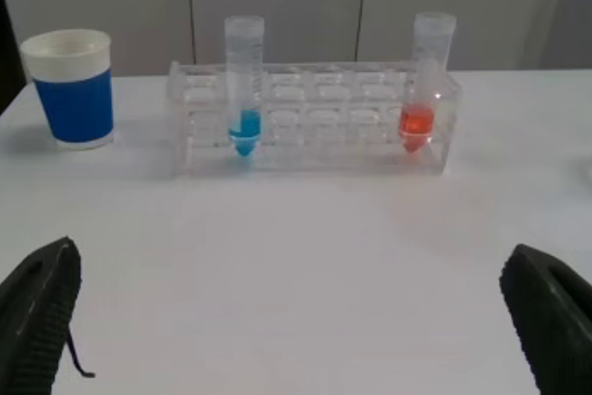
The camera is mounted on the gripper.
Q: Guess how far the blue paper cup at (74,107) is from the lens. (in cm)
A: 50 centimeters, roughly.
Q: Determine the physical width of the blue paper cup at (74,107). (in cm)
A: roughly 6 centimeters
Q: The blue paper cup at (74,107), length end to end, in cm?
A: That's around 11 centimeters.
